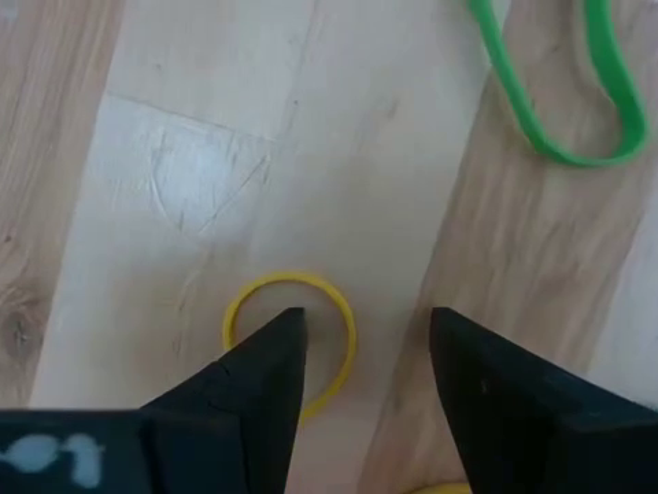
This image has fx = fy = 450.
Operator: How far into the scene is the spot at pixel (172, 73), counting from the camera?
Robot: The depth is 4 in.
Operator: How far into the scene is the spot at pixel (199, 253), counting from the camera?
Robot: The depth is 4 in.
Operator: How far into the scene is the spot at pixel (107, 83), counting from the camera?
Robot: The depth is 4 in.
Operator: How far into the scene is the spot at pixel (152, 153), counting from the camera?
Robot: The depth is 4 in.
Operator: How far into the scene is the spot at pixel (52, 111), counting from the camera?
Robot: The depth is 4 in.
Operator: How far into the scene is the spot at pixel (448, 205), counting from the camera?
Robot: The depth is 4 in.
